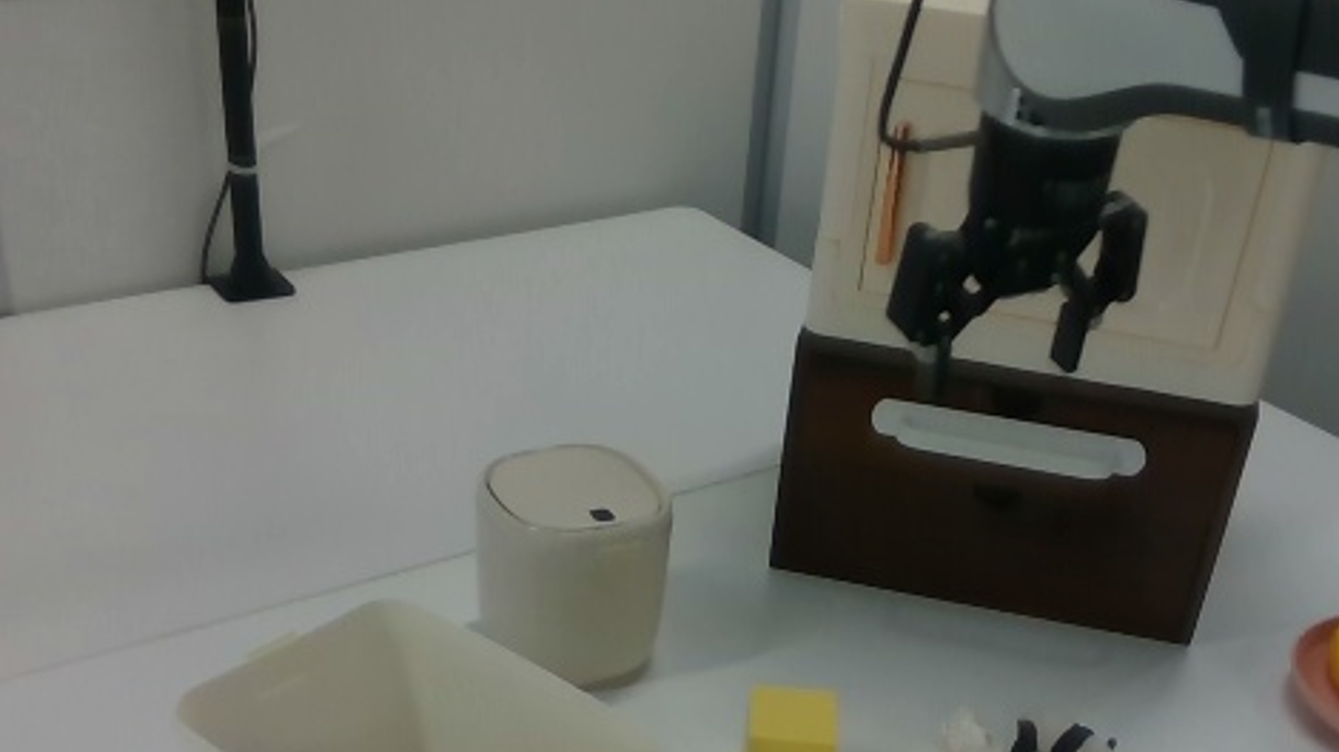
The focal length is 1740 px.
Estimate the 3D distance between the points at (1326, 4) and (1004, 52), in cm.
14.8
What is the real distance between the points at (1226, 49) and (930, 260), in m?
0.265
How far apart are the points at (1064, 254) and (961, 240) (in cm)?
6.1
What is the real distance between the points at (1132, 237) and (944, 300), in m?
0.112
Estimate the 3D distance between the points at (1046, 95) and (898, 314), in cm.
23.0
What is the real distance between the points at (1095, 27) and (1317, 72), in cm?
9.7
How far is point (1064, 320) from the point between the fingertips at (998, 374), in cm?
5.1
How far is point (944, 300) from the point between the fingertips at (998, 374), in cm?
6.9
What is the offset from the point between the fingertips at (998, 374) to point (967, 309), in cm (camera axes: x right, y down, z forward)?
-2.8, -2.6, -6.6
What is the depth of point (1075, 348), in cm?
102.6
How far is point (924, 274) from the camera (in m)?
0.942
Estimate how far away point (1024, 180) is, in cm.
90.9
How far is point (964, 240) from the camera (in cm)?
94.5
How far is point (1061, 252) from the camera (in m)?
0.958
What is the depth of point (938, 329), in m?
0.971
